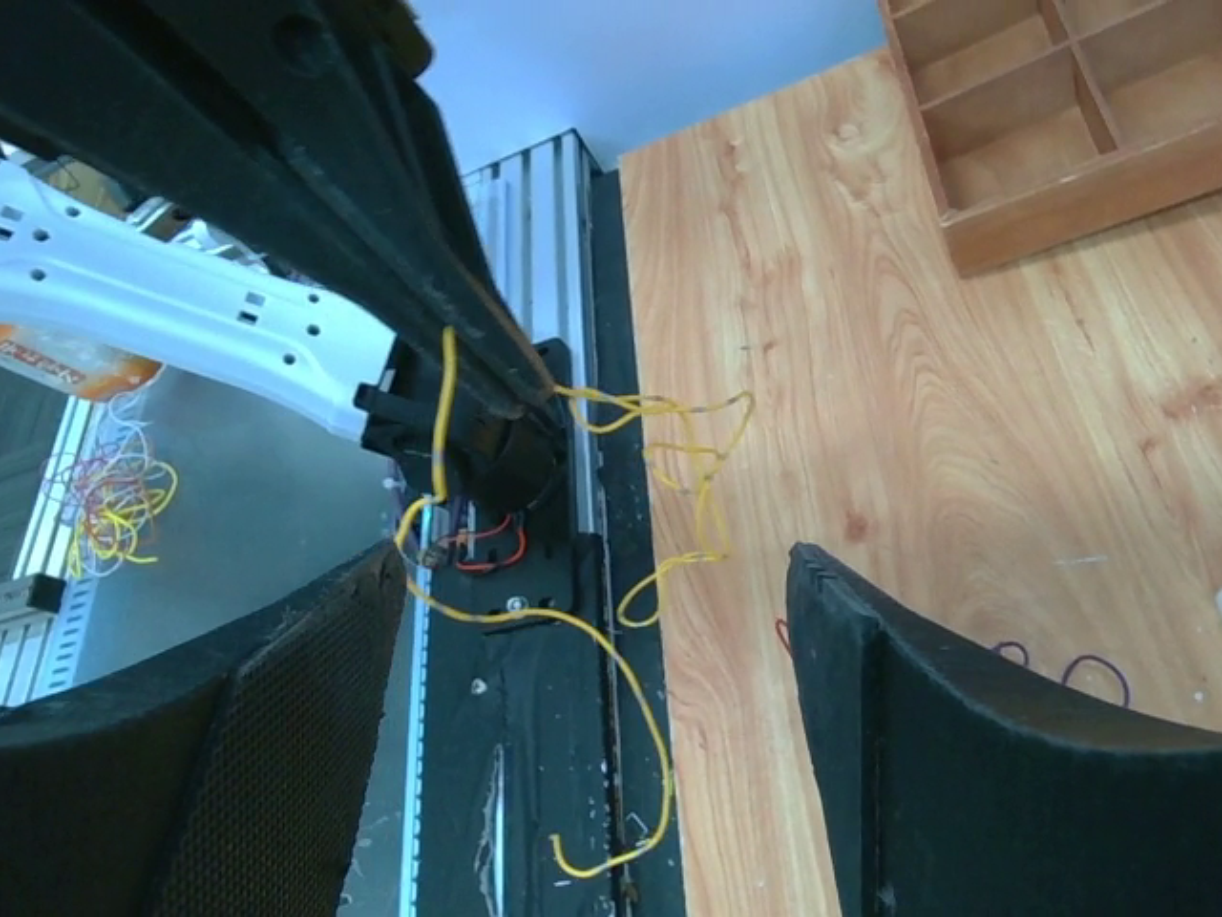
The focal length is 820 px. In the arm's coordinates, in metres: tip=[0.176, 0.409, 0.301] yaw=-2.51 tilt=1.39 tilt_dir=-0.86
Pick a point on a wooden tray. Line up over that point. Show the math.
Wooden tray: at (1100, 106)
Going straight down, the gripper lands at: (862, 774)
Error right in the image ~ 0.171 m
Error up in the image ~ 0.303 m
Image right, in the arm's axes = (cos(yaw), sin(yaw)) = (cos(-2.51), sin(-2.51)) = (-0.807, -0.590)
Image up, in the arm's axes = (-sin(yaw), cos(yaw)) = (0.590, -0.807)
Move = error right * image right + error up * image up = 0.171 * (-0.807, -0.590) + 0.303 * (0.590, -0.807) = (0.041, -0.345) m
Target = tip + move = (0.176, 0.409) + (0.041, -0.345) = (0.217, 0.064) m
Length of the move = sqrt(0.041**2 + (-0.345)**2) = 0.347 m
Lined up before the move (within 0.02 m)? 0.347 >= 0.02, so no
